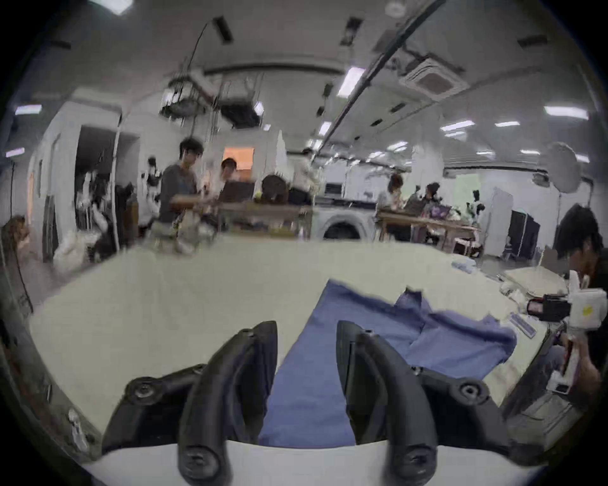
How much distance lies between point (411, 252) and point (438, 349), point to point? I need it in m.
around 0.857 m
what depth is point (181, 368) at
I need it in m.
around 0.218 m
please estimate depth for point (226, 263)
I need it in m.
around 0.673 m
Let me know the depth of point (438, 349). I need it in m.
around 0.277 m
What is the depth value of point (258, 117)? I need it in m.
around 4.944 m
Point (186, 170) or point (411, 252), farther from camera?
point (186, 170)
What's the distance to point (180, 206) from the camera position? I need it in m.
around 1.316 m
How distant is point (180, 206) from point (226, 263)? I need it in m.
around 1.078 m
